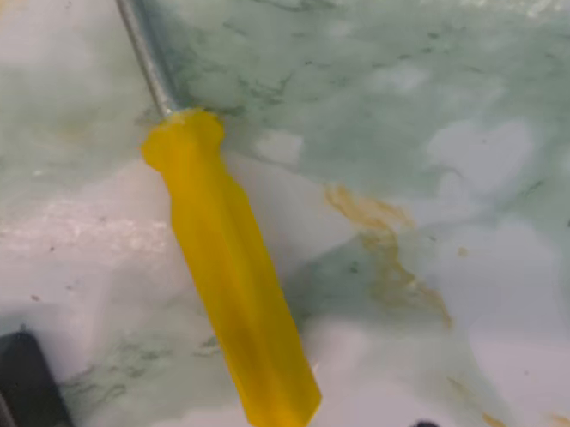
Q: Depth to point (439, 21), please.
A: About 11.7 cm.
Q: From point (428, 255), how far is point (410, 277)?
A: Best guess: 0.6 cm.
Q: If you stretched a string from point (247, 121) straight to point (291, 345), how long would it be?
A: Around 4.5 cm.
Q: Give the 3D distance separating point (530, 260) and point (136, 417).
A: Best guess: 9.8 cm.
